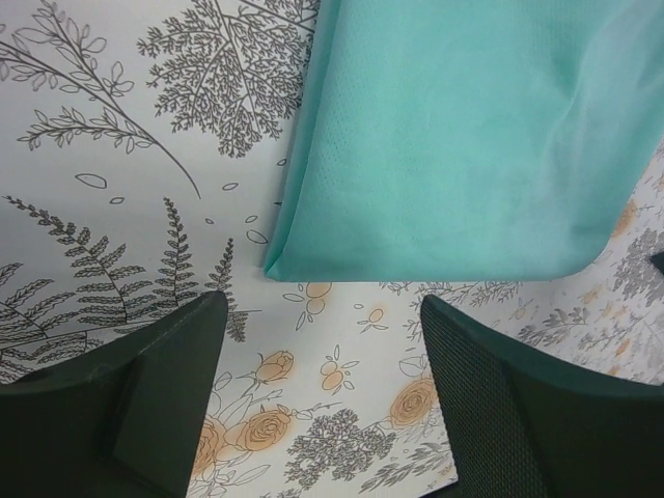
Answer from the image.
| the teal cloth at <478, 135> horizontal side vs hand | right |
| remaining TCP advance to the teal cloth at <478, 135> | 6.3 cm |
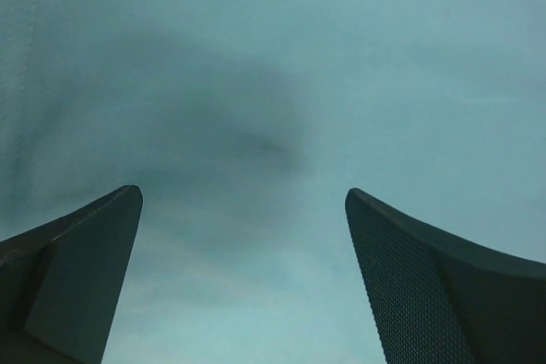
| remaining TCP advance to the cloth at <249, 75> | 4.4 cm |
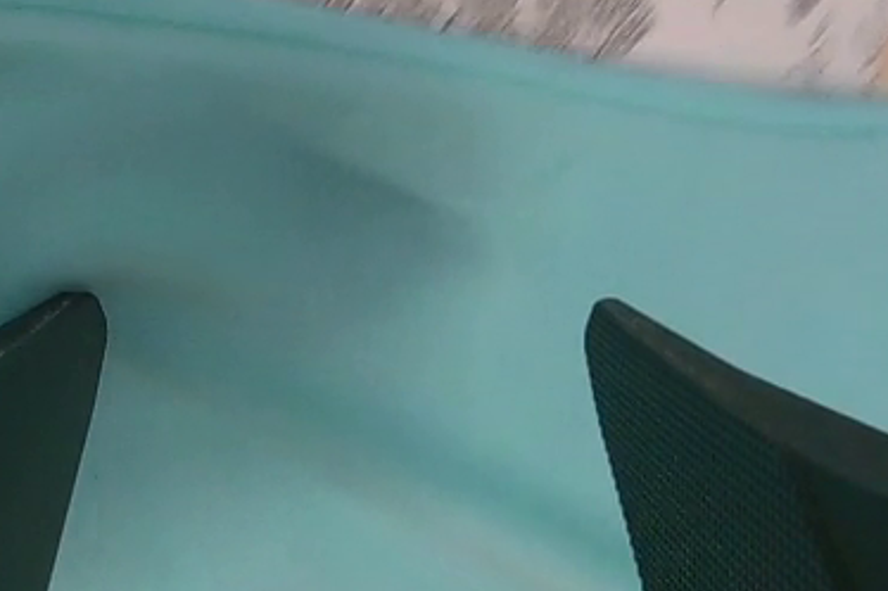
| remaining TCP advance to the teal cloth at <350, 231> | 2.1 cm |
